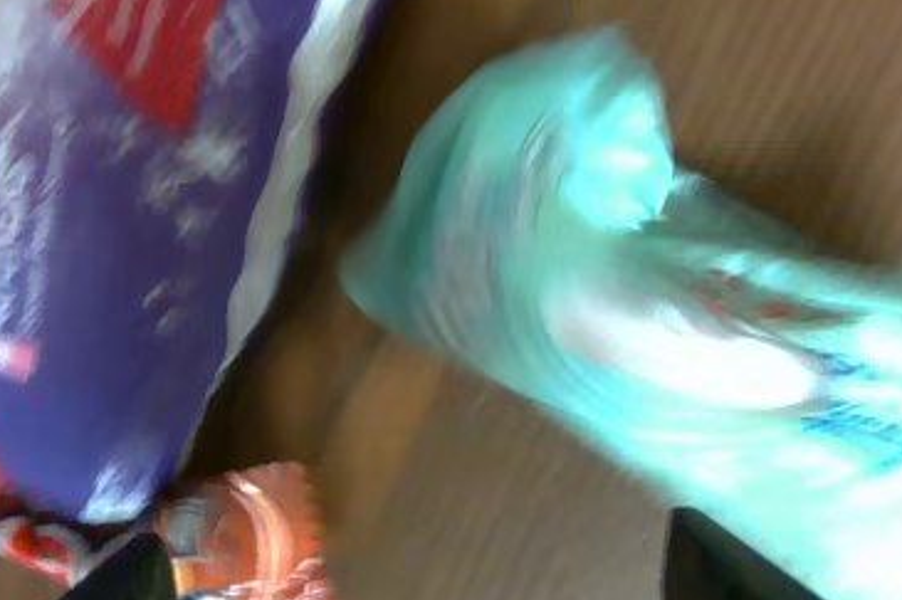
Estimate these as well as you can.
To correct an aim that landed on the teal packet at column 831, row 398 when the snack packet at column 18, row 55 was the target, which way in the image should it move, right or left?
Answer:
left
If the teal packet at column 831, row 398 were spun around to face directly toward the snack packet at column 18, row 55, which side of the picture would it be facing, left or right?
Answer:
left
A scanner reads this picture one horizontal line at a time, beginning with the top line. Which of the teal packet at column 831, row 398 or the snack packet at column 18, row 55 does it reach first?
Answer:
the snack packet
